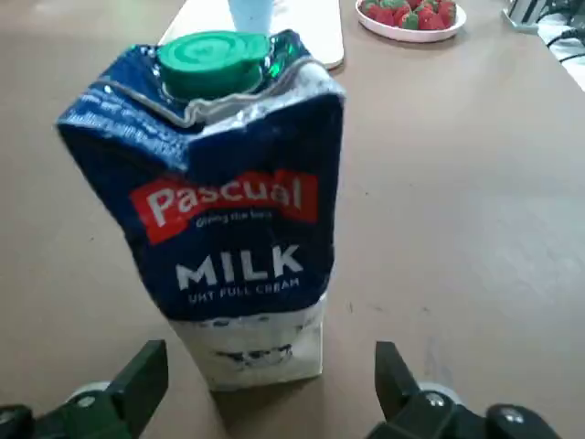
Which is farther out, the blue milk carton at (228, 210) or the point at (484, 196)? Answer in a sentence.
Of the blue milk carton at (228, 210) and the point at (484, 196), the one with the larger depth is the point at (484, 196).
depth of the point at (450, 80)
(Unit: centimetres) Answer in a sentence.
The point at (450, 80) lies at roughly 48.1 centimetres from the camera.
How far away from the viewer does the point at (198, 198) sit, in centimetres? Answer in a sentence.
The camera sees the point at (198, 198) at a depth of 10.5 centimetres.
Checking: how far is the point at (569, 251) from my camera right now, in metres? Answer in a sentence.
In this image, the depth of the point at (569, 251) is roughly 0.301 metres.
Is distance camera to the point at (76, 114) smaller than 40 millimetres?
No
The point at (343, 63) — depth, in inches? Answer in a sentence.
The point at (343, 63) has a depth from the camera of 19.8 inches.
